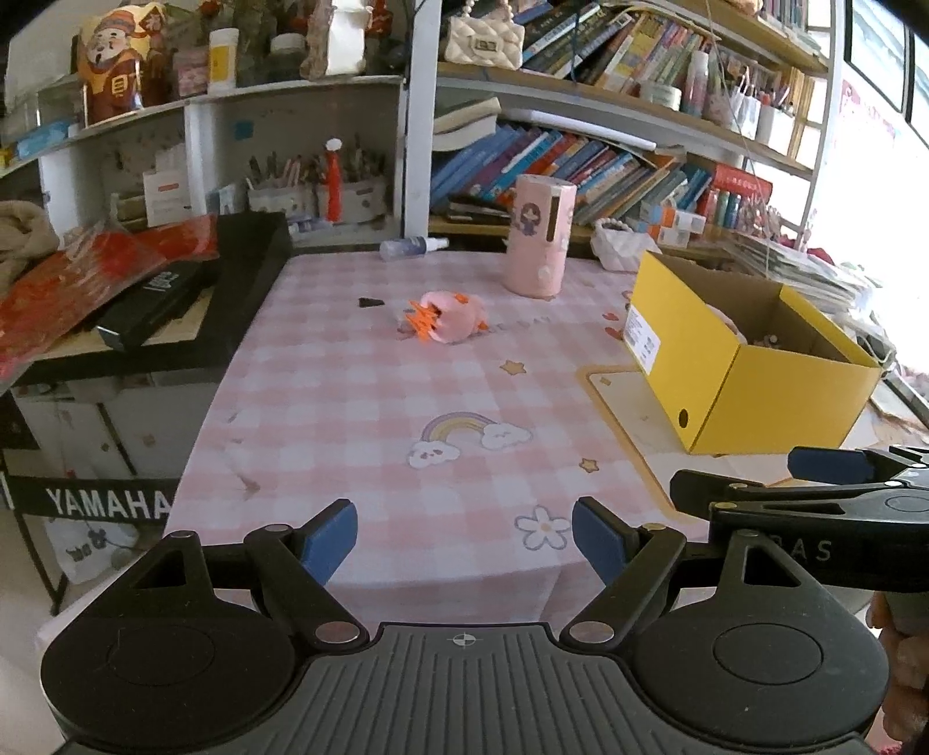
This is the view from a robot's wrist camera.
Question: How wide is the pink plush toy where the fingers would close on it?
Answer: 5.5 cm

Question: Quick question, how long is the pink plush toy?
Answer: 8.9 cm

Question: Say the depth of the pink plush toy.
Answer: 43.7 cm

